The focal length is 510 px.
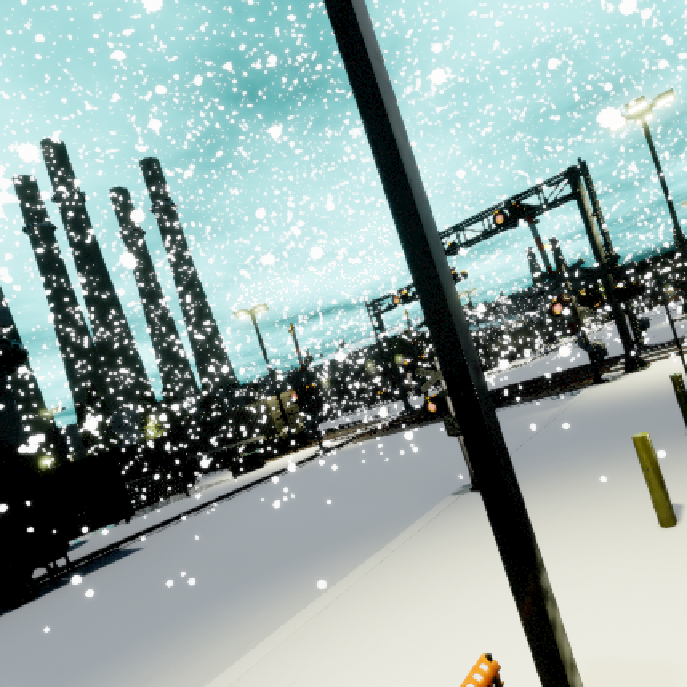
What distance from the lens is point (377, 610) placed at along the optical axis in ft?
20.8

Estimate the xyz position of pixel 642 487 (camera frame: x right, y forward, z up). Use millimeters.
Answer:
(4584, 7191, -2219)

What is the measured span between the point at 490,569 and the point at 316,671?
245 centimetres

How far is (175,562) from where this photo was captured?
14.5 m

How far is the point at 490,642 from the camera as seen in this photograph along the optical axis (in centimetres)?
469

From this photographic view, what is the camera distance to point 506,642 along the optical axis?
459 centimetres

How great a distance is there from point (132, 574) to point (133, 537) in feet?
21.2

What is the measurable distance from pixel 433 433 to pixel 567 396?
6292 millimetres

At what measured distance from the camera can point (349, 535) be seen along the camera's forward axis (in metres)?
11.2

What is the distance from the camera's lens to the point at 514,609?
5.14m

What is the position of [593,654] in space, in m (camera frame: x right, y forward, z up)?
(2.12, 3.97, -2.65)

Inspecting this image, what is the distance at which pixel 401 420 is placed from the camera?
32166 millimetres

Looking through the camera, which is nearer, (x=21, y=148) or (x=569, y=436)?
(x=21, y=148)

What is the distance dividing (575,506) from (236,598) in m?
6.41

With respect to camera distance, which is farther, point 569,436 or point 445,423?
point 569,436

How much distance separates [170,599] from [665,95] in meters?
22.7

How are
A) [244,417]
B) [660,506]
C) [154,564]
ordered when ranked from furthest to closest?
[244,417] > [154,564] > [660,506]

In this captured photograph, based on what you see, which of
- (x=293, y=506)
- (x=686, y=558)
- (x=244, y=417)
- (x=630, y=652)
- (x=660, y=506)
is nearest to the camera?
(x=630, y=652)

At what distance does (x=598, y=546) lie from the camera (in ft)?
19.2

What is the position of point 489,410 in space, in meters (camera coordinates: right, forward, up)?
(0.87, 2.93, -0.41)

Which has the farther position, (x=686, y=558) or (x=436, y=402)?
(x=436, y=402)

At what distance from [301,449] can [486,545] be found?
2849cm

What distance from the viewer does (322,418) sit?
254 feet
